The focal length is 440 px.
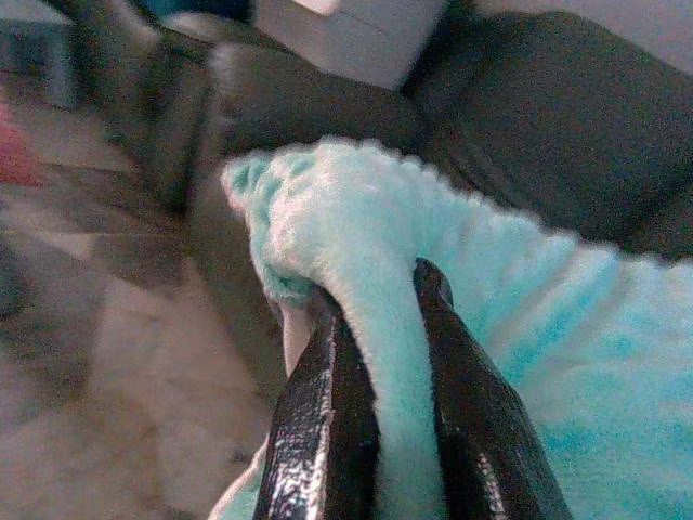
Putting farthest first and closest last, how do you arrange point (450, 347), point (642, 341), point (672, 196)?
1. point (672, 196)
2. point (642, 341)
3. point (450, 347)

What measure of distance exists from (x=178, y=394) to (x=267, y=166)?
95.4 centimetres

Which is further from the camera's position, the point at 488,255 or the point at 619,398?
the point at 488,255

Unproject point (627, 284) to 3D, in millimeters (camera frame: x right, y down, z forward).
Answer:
(84, 8, 134)

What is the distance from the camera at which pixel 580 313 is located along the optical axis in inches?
4.73

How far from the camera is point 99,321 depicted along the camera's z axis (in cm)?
100.1

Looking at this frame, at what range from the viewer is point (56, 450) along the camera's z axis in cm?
83.8

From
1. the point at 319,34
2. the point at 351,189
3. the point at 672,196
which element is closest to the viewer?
the point at 351,189

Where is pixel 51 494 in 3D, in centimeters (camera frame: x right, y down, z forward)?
(-55.5, 43.3, 80.9)

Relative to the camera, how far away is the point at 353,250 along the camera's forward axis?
74 millimetres

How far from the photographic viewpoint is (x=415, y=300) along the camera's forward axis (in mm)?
72

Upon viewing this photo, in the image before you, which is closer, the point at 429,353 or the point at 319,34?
the point at 429,353

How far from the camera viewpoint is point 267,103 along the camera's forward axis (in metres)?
0.897

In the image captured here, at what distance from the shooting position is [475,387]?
0.198 ft

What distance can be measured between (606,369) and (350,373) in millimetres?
72

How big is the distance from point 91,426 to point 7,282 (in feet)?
1.150

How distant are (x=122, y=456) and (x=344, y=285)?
3.236 feet

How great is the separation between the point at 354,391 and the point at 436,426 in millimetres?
12

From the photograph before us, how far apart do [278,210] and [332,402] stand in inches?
1.97

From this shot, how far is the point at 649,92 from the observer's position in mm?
864

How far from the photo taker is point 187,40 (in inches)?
40.61

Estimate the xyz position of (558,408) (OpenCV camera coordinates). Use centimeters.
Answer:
(4.3, 3.2, 9.3)
